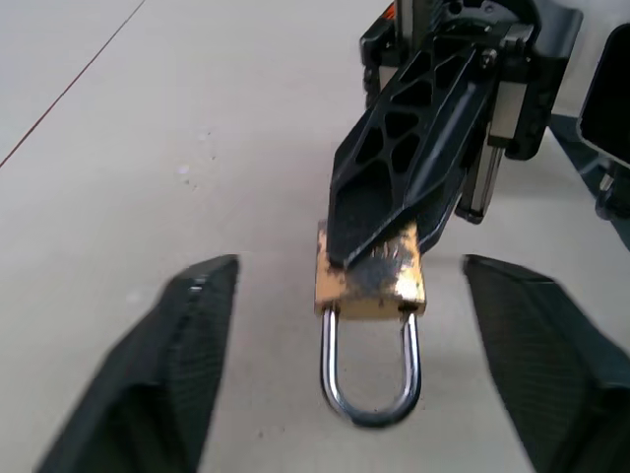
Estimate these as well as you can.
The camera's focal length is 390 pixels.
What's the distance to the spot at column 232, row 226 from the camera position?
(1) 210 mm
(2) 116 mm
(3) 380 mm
(1) 210 mm
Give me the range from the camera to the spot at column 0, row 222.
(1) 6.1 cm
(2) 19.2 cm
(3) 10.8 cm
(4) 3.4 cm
(2) 19.2 cm
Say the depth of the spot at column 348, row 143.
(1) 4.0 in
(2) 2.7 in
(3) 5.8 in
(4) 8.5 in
(1) 4.0 in
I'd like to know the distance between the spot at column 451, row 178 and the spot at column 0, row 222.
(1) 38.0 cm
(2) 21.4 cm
(2) 21.4 cm
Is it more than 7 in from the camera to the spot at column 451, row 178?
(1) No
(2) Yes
(1) No
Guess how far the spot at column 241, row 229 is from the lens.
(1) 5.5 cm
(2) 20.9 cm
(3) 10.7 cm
(2) 20.9 cm
